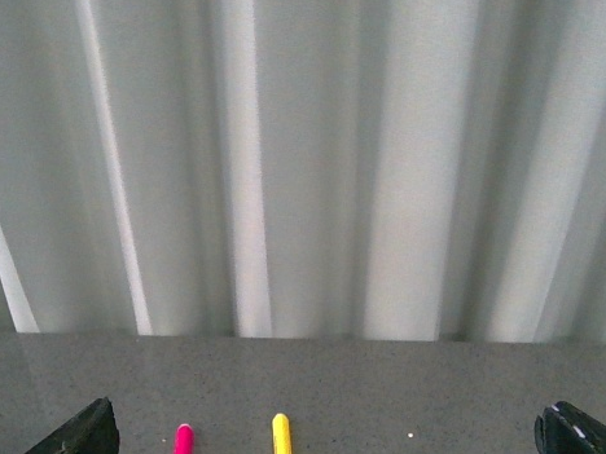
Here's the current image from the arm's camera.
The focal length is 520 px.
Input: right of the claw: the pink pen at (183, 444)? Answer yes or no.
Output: no
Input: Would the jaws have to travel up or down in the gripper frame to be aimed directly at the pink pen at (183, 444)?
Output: down
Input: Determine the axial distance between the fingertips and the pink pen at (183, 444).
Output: 0.270 m
